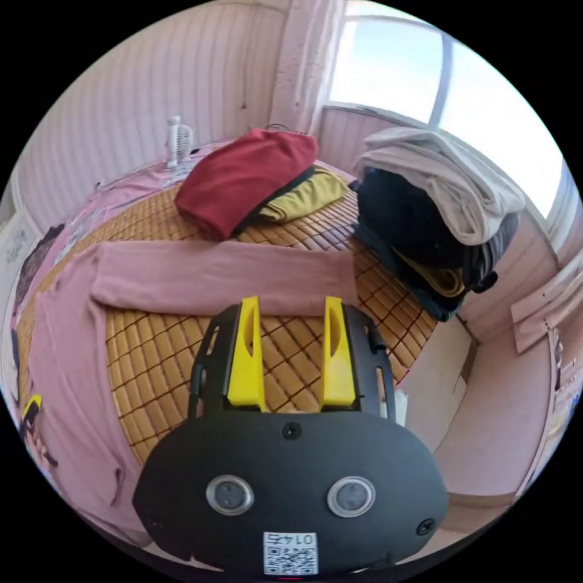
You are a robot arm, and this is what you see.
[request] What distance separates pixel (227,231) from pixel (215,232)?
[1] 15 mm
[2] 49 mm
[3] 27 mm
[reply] [3] 27 mm
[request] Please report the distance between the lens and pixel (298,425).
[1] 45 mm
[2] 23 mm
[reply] [1] 45 mm
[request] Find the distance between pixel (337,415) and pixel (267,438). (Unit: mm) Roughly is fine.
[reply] 23 mm
